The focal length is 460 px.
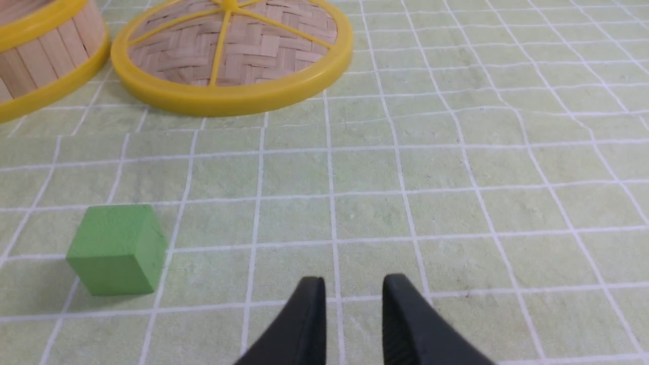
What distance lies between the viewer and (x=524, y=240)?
27.7cm

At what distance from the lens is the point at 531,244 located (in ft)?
0.899

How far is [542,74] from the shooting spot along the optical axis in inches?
16.60

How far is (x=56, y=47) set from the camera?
1.247 ft

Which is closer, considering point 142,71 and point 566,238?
point 566,238

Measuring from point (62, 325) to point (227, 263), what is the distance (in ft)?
0.290

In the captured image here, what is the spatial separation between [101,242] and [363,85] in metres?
0.255

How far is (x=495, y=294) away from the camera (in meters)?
0.250

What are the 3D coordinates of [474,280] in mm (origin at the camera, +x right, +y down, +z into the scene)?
(78, 50, 256)

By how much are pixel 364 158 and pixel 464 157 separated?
0.071 metres

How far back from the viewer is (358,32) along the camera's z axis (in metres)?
0.480

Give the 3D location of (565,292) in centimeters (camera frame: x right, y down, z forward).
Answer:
(12.5, 5.5, 25.0)

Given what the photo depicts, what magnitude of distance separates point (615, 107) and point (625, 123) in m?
0.027

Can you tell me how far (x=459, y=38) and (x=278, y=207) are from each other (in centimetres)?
29.3

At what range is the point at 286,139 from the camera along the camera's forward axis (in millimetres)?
338

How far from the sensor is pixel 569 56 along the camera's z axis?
17.52 inches

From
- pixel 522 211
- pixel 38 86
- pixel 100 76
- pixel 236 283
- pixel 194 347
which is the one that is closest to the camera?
pixel 194 347

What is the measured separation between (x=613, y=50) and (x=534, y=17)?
91 millimetres

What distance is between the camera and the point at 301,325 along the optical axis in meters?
0.089

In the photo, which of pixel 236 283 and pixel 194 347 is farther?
pixel 236 283

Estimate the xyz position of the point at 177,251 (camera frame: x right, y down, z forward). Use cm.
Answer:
(-9.3, 3.6, 27.4)

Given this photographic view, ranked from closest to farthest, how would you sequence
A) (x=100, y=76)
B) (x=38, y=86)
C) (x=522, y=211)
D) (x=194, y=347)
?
(x=194, y=347) → (x=522, y=211) → (x=38, y=86) → (x=100, y=76)

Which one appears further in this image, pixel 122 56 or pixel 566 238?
pixel 122 56
